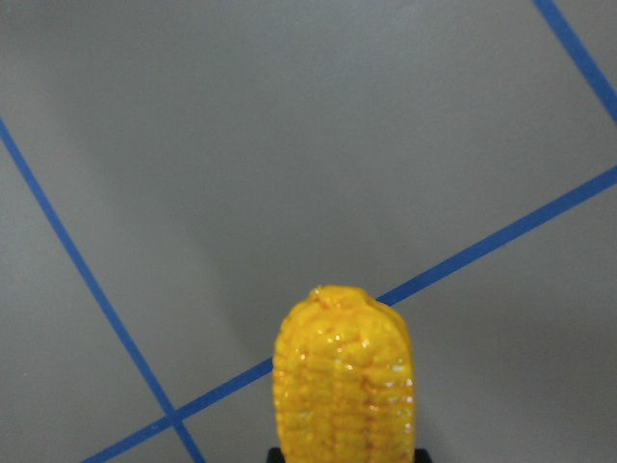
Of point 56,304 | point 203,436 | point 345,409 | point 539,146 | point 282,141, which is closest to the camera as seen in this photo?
point 345,409

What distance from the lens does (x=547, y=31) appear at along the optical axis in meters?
0.276

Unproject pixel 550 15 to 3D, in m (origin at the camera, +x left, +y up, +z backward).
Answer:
(-0.150, 0.133, -0.275)

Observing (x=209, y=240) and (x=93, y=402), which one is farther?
(x=93, y=402)

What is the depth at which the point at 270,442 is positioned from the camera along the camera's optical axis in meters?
0.330

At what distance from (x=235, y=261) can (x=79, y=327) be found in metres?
0.147

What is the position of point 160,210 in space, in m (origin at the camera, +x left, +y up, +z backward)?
(0.113, 0.015, -0.340)

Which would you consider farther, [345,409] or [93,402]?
[93,402]

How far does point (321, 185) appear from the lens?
0.313m

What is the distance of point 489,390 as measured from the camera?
0.296 metres

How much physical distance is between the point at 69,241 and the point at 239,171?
15.5 centimetres

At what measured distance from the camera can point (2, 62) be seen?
1.191 ft

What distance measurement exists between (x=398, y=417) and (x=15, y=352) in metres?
0.360

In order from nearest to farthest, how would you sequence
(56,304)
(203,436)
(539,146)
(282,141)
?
(539,146)
(282,141)
(203,436)
(56,304)

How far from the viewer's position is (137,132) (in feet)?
1.118

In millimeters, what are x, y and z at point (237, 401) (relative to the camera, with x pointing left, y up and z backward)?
(53, -129, -335)

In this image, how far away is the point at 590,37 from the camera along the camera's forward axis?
27.2 centimetres

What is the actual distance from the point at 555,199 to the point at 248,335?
229 mm

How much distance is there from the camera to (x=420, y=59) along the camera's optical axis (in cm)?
29.4

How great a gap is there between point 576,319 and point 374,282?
0.424ft

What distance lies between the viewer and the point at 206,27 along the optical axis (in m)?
0.325

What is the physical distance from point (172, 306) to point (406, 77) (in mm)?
238

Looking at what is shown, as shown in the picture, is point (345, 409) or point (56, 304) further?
point (56, 304)
